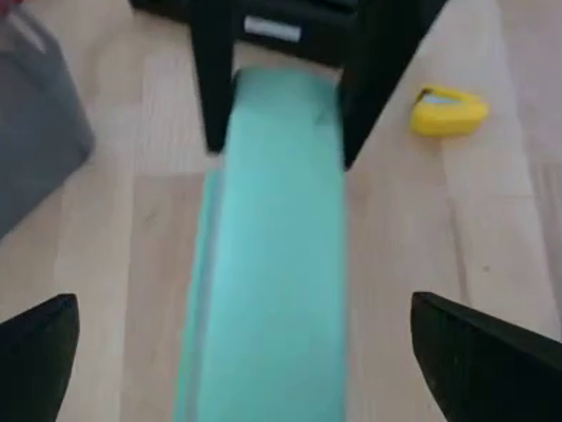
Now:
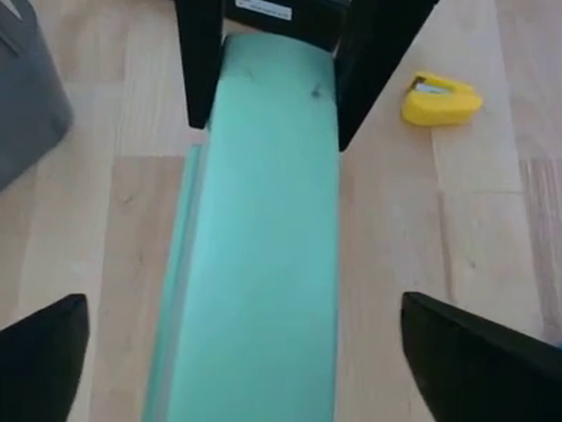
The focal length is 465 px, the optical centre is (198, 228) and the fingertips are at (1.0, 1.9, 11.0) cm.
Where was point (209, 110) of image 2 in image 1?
[224, 137]
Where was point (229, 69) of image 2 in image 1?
[241, 101]
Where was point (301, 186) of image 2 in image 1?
[310, 201]
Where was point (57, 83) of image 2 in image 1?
[81, 111]
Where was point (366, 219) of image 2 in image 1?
[379, 227]
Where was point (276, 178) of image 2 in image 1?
[288, 194]
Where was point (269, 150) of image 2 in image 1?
[281, 170]
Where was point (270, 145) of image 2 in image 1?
[282, 165]
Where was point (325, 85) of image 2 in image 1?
[329, 110]
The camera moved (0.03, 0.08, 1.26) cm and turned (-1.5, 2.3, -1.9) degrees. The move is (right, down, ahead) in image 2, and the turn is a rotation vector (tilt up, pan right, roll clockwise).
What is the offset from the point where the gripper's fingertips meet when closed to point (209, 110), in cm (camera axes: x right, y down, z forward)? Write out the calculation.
In image 1: (224, 137)
Lens distortion: small
Without the rotation = (224, 137) rotated by (1.5, -2.3, 1.9) degrees = (209, 125)
Parallax in y = 125 - 110 = 15 px
Pixels from centre = 125 - 228 = -103 px
Depth = (focal length * move down - pixels from centre * move ahead) / parallax = (465 * 0.08 - (-103) * 1.26) / 15 = (37.2 - (-129.78)) / 15 = 166.98 / 15 = 11.1 cm
Right of the camera = (x - centre x) * depth / focal length = (209 - 198) * 11.1 / 465 = 0.3 cm
Down from the camera = (y - centre y) * depth / focal length = (110 - 228) * 11.1 / 465 = -2.8 cm
From the fingertips = (right, down, depth) - fingertips = (0.3, -2.8, 11.1) - (1.0, 1.9, 11.0) = (-0.7, -4.7, 0.1) cm
Would closing now pinch that exact spot? no
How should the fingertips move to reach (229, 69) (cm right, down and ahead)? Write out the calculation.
In image 1: (241, 101)
Lens distortion: small
Without the rotation = (241, 101) rotated by (1.5, -2.3, 1.9) degrees = (227, 89)
Parallax in y = 89 - 69 = 20 px
Pixels from centre = 89 - 228 = -139 px
Depth = (focal length * move down - pixels from centre * move ahead) / parallax = (465 * 0.08 - (-139) * 1.26) / 20 = (37.2 - (-175.14)) / 20 = 212.34 / 20 = 10.6 cm
Right of the camera = (x - centre x) * depth / focal length = (229 - 198) * 10.6 / 465 = 0.7 cm
Down from the camera = (y - centre y) * depth / focal length = (69 - 228) * 10.6 / 465 = -3.6 cm
From the fingertips = (right, down, depth) - fingertips = (0.7, -3.6, 10.6) - (1.0, 1.9, 11.0) = (-0.3, -5.5, -0.4) cm
Would closing now pinch that exact spot? no
